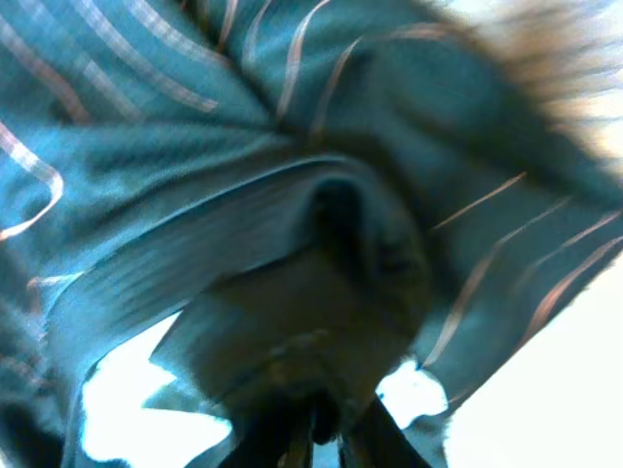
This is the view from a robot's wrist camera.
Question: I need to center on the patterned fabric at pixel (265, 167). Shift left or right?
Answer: left

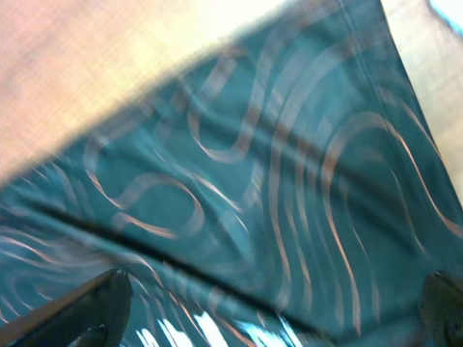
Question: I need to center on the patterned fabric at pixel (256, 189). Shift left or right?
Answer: left

